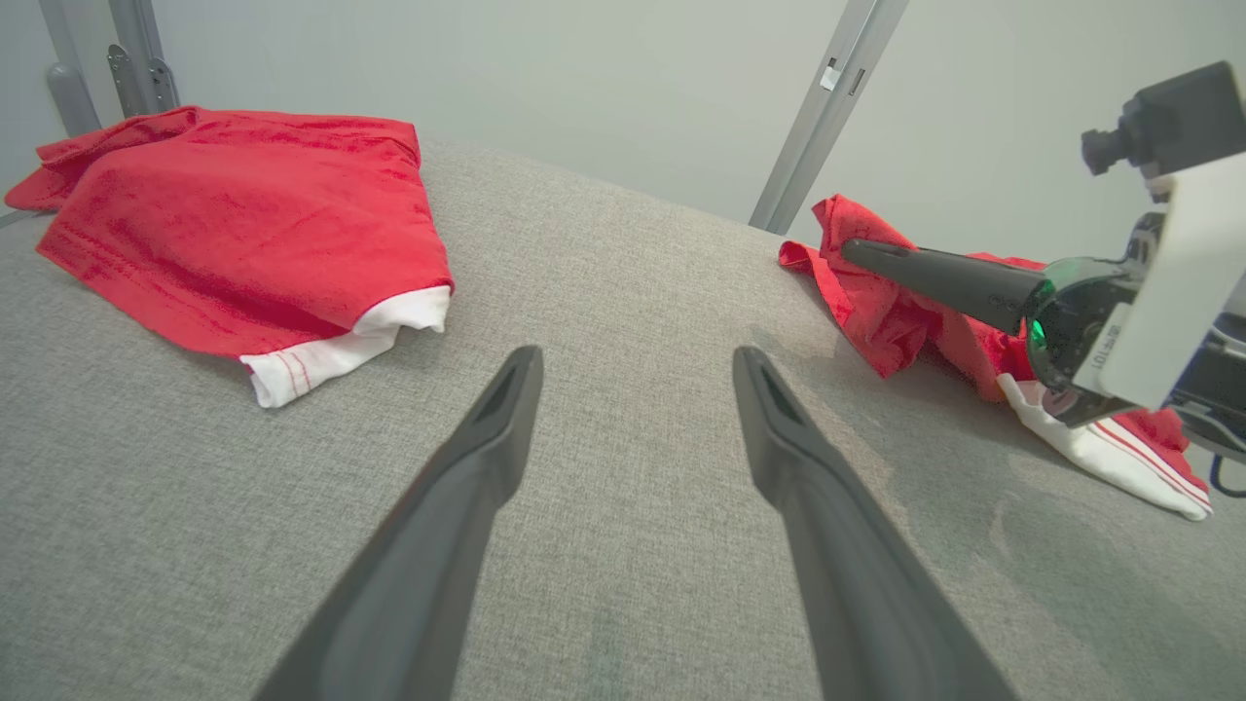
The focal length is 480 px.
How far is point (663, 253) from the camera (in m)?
0.346
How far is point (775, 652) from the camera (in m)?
0.166
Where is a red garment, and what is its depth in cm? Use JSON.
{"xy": [889, 317], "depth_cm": 27.9}
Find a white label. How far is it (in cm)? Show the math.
Position in the image: (1092, 366)
Edges: (1090, 391), (1109, 316)
Apparent size = sqrt((1109 - 1090)^2 + (391 - 316)^2) = 77 px
Actual size: about 2.7 cm
Depth = focal length * actual size / apparent size = 480 * 2.7 / 77 = 16.8 cm
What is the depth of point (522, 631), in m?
0.153
